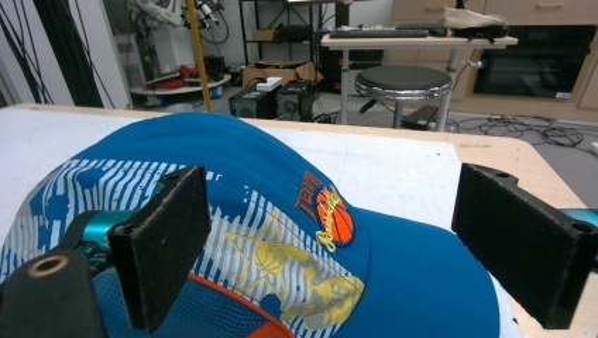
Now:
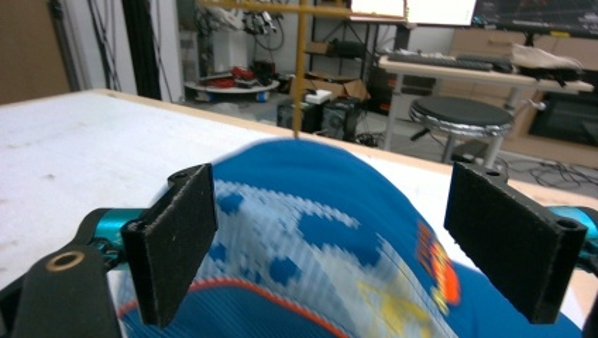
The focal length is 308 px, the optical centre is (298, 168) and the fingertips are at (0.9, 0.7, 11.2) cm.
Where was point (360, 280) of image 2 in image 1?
[228, 232]
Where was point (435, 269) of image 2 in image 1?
[321, 214]
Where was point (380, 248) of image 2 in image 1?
[248, 199]
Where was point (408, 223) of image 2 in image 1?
[291, 174]
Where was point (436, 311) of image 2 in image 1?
[321, 250]
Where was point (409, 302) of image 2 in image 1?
[285, 244]
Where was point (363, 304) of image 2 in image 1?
[231, 252]
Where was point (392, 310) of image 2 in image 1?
[266, 253]
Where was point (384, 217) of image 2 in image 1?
[262, 171]
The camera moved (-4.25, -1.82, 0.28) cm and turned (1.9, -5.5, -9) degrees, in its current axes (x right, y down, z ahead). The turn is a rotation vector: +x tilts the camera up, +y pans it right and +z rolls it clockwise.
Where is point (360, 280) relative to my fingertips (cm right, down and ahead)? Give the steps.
Same point in image 1: (228, 232)
Lens distortion: small
With the camera's turn undone = (228, 232) rotated by (-1.9, 5.5, 9) degrees = (248, 232)
Parallax in x = 248 - 360 = -112 px
Pixels from centre = 248 - 298 = -50 px
Depth = (focal length × move right - pixels from centre × move ahead) / parallax = (308 × (-4.25) - (-50) × 0.28) / (-112) = (-1309 - (-14)) / (-112) = -1295 / (-112) = 11.6 cm
Right of the camera = (x - centre x) × depth / focal length = (360 - 298) × 11.6 / 308 = 2.3 cm
Down from the camera = (y - centre y) × depth / focal length = (280 - 168) × 11.6 / 308 = 4.2 cm
Offset = (right, down, depth) - fingertips = (2.3, 4.2, 11.6) - (0.9, 0.7, 11.2) = (1.4, 3.5, 0.4) cm
Between the fingers? no
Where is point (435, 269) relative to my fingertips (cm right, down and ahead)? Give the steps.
Same point in image 1: (321, 214)
Lens distortion: small
With the camera's turn undone = (321, 214) rotated by (-1.9, 5.5, 9) degrees = (343, 230)
Parallax in x = 343 - 435 = -92 px
Pixels from centre = 343 - 298 = 45 px
Depth = (focal length × move right - pixels from centre × move ahead) / parallax = (308 × (-4.25) - 45 × 0.28) / (-92) = (-1309 - 12.6) / (-92) = -1321.6 / (-92) = 14.4 cm
Right of the camera = (x - centre x) × depth / focal length = (435 - 298) × 14.4 / 308 = 6.4 cm
Down from the camera = (y - centre y) × depth / focal length = (269 - 168) × 14.4 / 308 = 4.7 cm
Offset = (right, down, depth) - fingertips = (6.4, 4.7, 14.4) - (0.9, 0.7, 11.2) = (5.5, 4.0, 3.2) cm
Between the fingers? no
